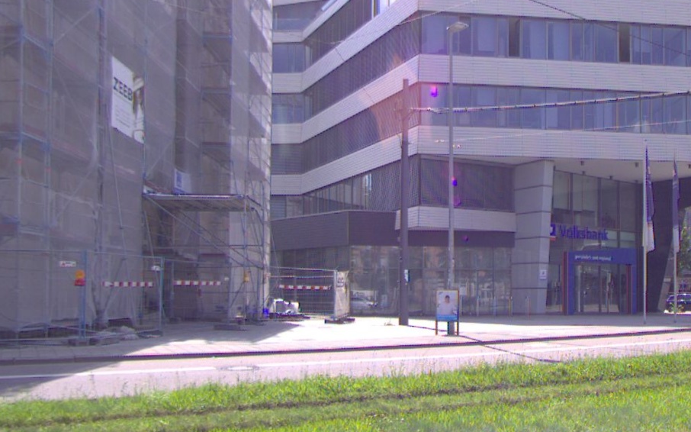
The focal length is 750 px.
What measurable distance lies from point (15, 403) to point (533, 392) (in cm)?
596

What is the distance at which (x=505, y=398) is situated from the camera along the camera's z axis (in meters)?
8.68

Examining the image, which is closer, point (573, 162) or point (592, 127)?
point (592, 127)

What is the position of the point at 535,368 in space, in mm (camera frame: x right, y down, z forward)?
(3151, 2409, 12007)

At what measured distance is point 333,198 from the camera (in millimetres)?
51328

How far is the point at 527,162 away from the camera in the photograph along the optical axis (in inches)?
1621

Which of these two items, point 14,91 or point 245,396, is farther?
point 14,91

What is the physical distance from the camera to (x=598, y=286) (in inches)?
1785

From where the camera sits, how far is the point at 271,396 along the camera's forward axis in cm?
971

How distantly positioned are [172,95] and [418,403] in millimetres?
25191

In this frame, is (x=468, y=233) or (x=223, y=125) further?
(x=468, y=233)

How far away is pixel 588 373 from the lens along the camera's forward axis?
39.6 feet

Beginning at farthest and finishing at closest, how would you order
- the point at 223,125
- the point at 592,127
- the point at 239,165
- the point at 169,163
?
1. the point at 592,127
2. the point at 239,165
3. the point at 223,125
4. the point at 169,163

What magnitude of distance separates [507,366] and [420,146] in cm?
2851

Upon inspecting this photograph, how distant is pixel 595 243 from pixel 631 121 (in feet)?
27.5

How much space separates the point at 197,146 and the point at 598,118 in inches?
878

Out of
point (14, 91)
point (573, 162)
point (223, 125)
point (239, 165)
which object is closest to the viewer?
point (14, 91)

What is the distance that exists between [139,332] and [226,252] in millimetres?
9718

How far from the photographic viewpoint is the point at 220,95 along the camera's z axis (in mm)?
31404

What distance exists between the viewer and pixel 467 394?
9.23m

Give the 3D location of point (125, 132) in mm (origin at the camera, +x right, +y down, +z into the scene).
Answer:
(-6224, -2284, 23575)

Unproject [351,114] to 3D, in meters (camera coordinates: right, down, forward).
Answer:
(0.55, -6.17, 49.04)

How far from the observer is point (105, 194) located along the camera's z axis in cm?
2198
